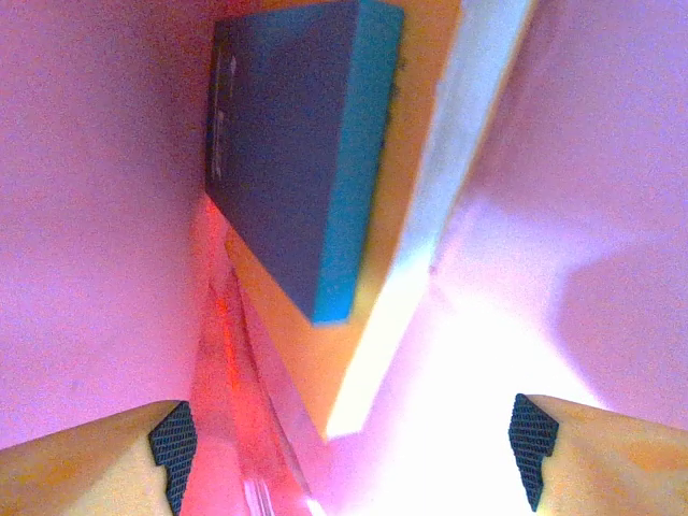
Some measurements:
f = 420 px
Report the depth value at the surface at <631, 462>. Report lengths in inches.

I'd estimate 2.6 in.

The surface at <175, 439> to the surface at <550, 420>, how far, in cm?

Best guess: 7.4 cm.

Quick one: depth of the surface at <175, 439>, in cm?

Estimated at 8.6 cm.

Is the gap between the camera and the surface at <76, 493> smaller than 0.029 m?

Nope.

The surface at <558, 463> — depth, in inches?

I'd estimate 2.9 in.

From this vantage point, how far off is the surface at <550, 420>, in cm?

It's 7.7 cm away.

